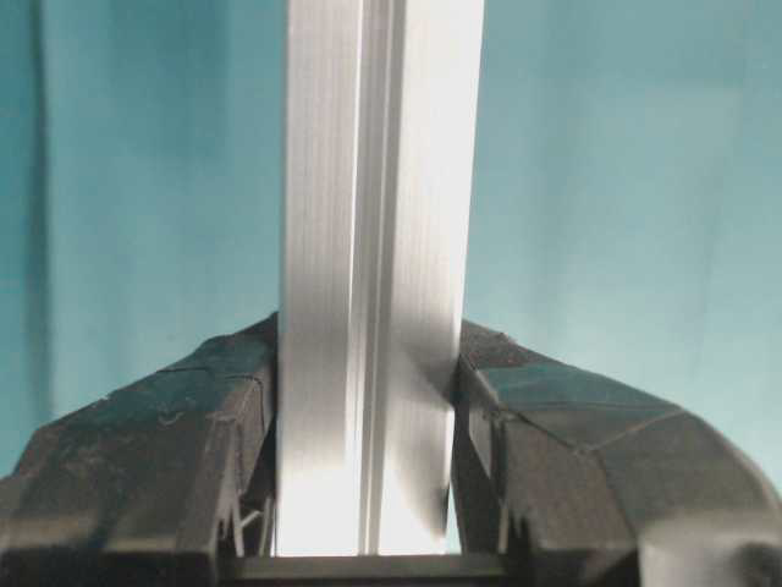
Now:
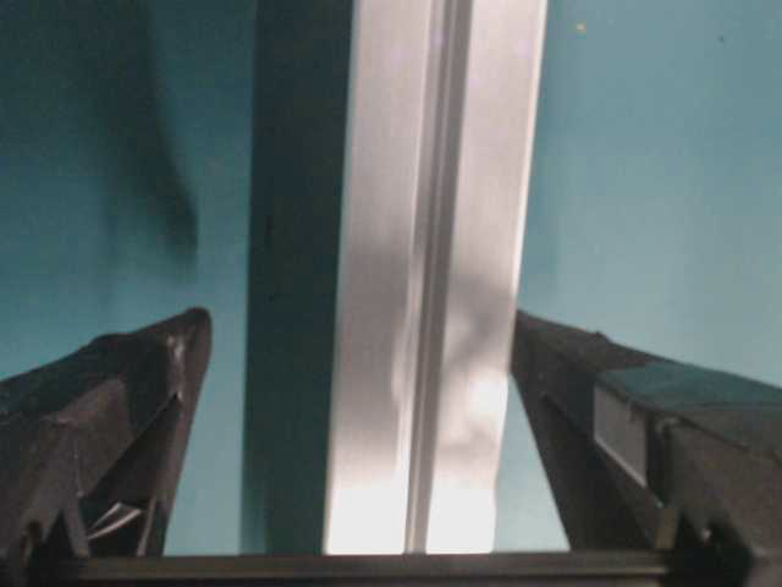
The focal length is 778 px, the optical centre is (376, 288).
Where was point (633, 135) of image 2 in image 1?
[520, 98]
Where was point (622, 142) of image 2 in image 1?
[514, 101]
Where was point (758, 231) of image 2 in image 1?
[580, 145]
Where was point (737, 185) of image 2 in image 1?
[569, 122]
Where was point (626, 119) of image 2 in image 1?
[516, 90]
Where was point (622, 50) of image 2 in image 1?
[514, 58]
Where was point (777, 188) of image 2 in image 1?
[589, 124]
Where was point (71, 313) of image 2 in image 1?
[253, 180]
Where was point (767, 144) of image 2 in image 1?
[584, 103]
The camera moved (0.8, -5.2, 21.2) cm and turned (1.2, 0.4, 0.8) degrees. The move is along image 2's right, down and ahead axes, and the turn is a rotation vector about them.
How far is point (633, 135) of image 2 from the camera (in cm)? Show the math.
Match in image 1: (520, 98)
Lens distortion: small
With the camera's turn undone = (520, 98) rotated by (-1.2, -0.4, -0.8) degrees = (511, 113)
Parallax in x = 511 - 633 = -122 px
Pixels from centre = 511 - 376 = 135 px
Depth = (focal length · move right - pixels from centre · move ahead) / parallax = (778 · 0.8 - 135 · 21.2) / (-122) = (622.4 - 2862) / (-122) = -2239.6 / (-122) = 18.4 cm
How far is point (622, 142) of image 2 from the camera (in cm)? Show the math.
Match in image 1: (514, 101)
Lens distortion: small
With the camera's turn undone = (514, 101) rotated by (-1.2, -0.4, -0.8) degrees = (505, 117)
Parallax in x = 505 - 622 = -117 px
Pixels from centre = 505 - 376 = 129 px
Depth = (focal length · move right - pixels from centre · move ahead) / parallax = (778 · 0.8 - 129 · 21.2) / (-117) = (622.4 - 2734.8) / (-117) = -2112.4 / (-117) = 18.1 cm
